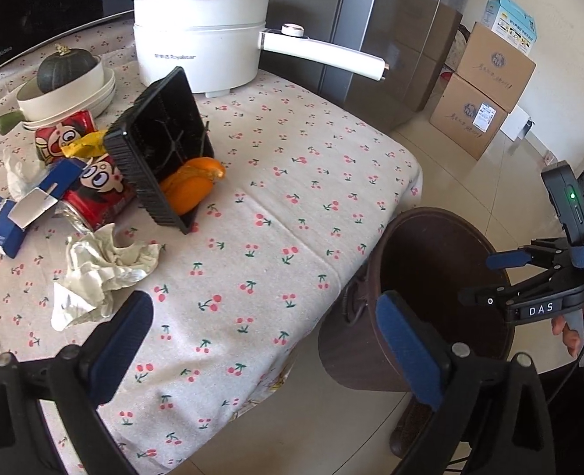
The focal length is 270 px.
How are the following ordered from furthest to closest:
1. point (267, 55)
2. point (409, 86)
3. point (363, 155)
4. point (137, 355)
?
point (409, 86)
point (267, 55)
point (363, 155)
point (137, 355)

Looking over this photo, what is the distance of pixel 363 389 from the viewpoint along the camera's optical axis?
0.426 meters

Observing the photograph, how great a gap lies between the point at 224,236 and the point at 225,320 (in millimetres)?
76

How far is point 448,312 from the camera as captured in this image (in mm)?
423

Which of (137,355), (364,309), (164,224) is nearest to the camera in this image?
(137,355)

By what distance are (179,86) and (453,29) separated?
46.77 inches

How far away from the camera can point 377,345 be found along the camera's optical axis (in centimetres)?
26.4

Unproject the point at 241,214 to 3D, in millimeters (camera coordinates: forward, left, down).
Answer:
(244, 47, -21)

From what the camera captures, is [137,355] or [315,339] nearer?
[137,355]

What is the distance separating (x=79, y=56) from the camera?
225 millimetres

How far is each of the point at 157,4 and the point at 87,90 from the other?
0.152 meters

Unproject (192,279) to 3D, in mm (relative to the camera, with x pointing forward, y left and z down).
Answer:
(199, 77, 34)

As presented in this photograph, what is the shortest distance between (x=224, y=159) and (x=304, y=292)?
17.2 cm

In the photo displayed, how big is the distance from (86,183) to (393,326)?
0.232 m

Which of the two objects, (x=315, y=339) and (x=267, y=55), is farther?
(x=267, y=55)

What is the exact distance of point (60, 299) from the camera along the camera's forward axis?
12.7 centimetres

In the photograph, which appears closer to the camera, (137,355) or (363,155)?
(137,355)

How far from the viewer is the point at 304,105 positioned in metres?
0.392

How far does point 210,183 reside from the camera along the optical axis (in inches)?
9.12

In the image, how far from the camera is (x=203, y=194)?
23.0cm

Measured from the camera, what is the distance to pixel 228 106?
0.353m

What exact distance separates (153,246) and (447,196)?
92.6 centimetres

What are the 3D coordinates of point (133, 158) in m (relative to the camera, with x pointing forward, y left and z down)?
(0.151, 0.104, -0.051)
